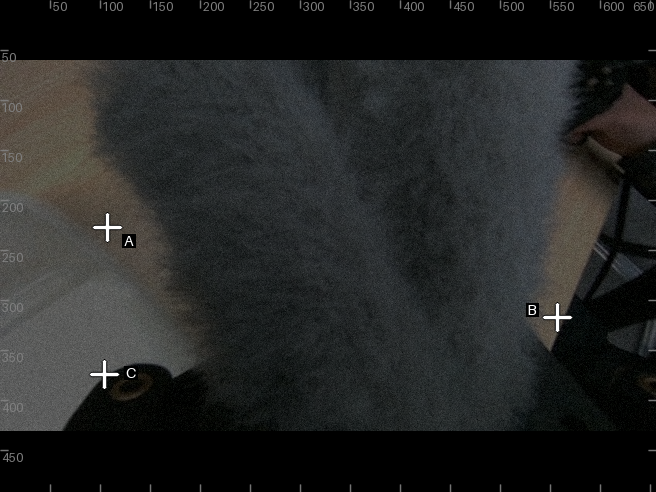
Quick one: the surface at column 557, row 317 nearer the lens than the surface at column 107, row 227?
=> No
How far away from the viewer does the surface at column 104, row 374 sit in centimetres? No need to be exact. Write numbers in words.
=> Twenty-three centimetres
